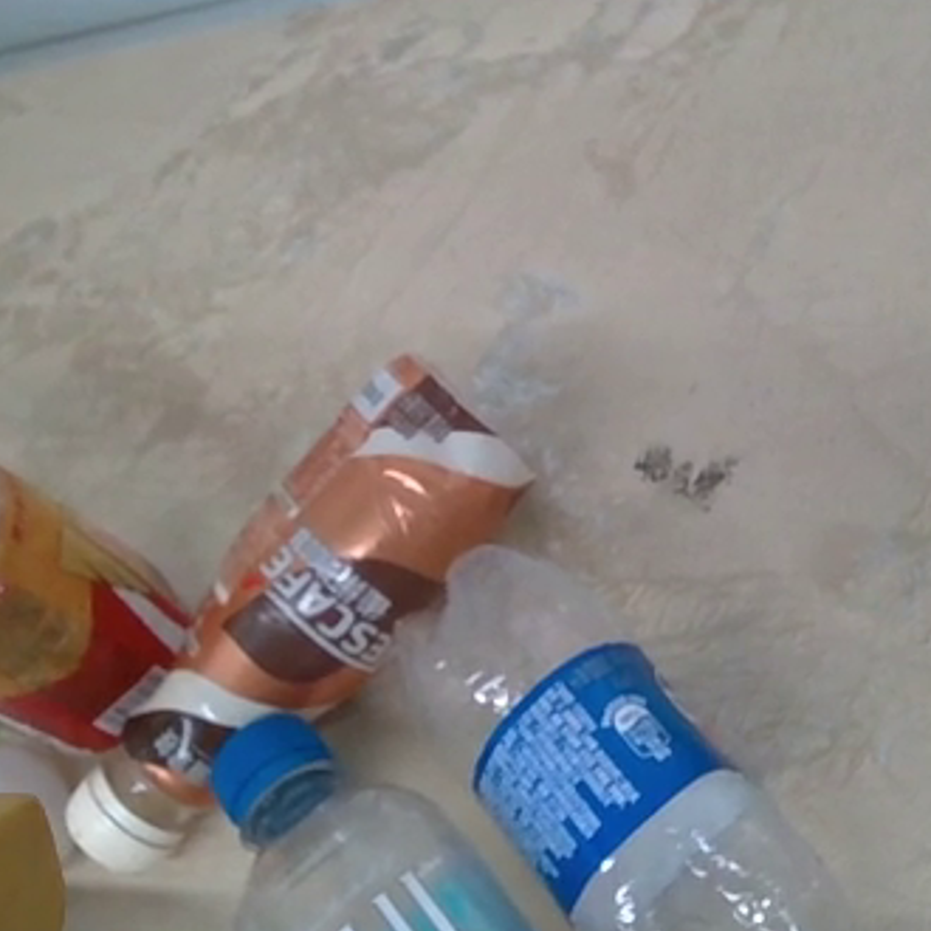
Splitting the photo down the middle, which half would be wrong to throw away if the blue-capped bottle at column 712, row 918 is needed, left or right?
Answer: right
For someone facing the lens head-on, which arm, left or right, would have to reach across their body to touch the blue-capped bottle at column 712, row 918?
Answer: right
